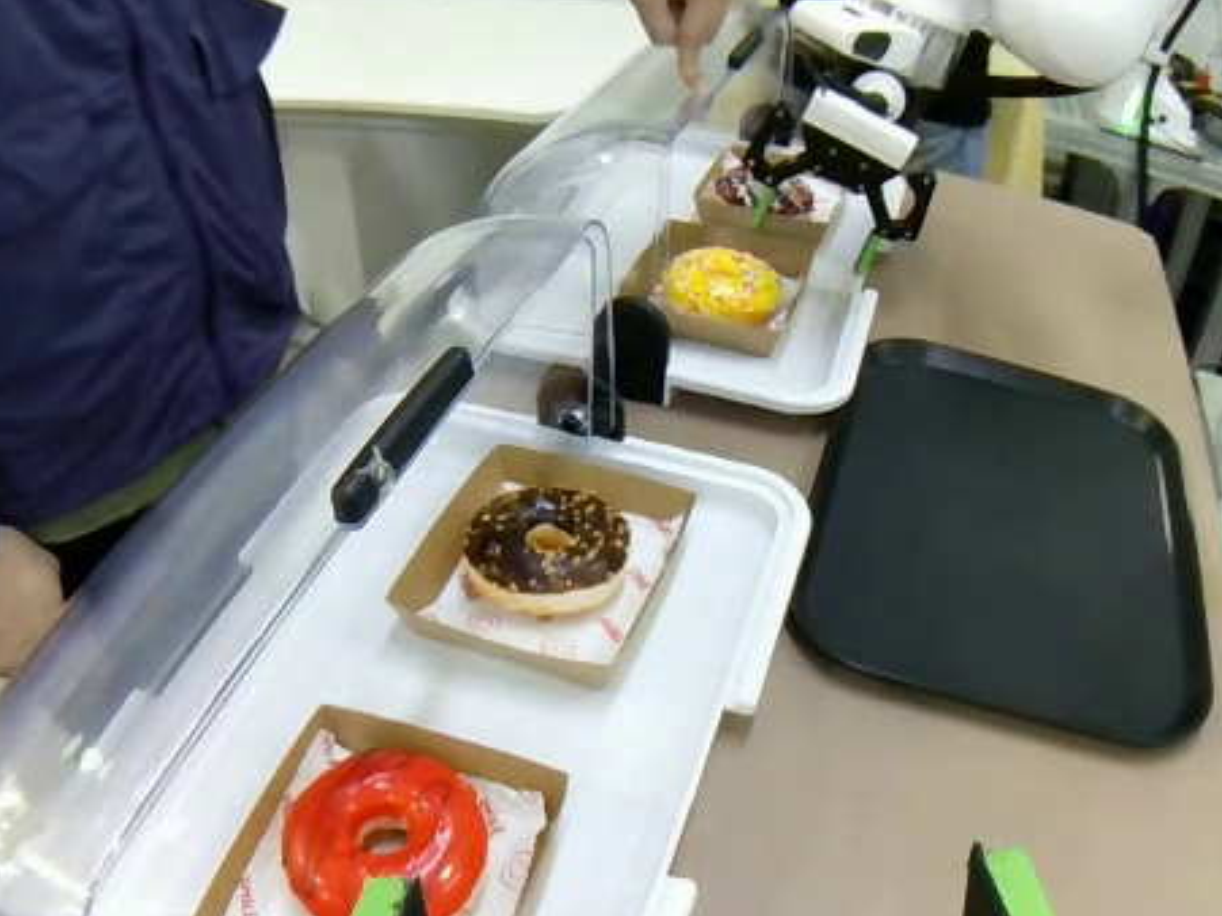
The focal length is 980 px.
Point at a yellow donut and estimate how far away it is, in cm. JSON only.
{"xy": [711, 283], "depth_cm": 73.2}
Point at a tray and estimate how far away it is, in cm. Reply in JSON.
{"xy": [998, 562], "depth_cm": 58.8}
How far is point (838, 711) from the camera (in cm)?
50.9
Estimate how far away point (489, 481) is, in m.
0.583
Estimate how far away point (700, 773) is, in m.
0.460
